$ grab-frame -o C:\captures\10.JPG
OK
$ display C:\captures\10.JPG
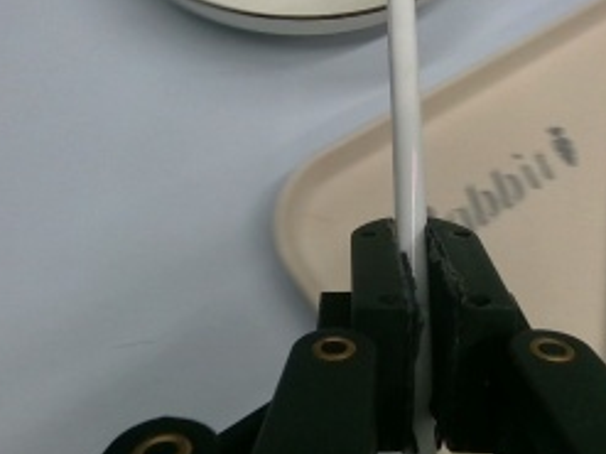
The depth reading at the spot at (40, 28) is 26 cm.
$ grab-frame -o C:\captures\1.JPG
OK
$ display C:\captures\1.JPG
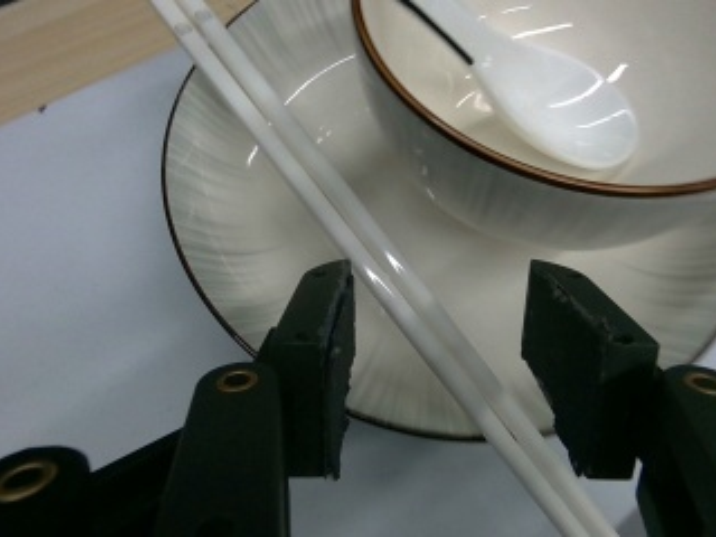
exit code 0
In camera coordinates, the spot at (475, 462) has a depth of 14 cm.
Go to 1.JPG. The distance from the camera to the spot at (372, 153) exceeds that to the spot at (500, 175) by 8 cm.
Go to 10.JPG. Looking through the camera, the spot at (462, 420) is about 7 cm away.
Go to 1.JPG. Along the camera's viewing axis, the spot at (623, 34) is 15 cm out.
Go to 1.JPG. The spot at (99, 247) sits 18 cm from the camera.
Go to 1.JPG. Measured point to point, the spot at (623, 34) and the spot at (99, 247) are 19 cm apart.
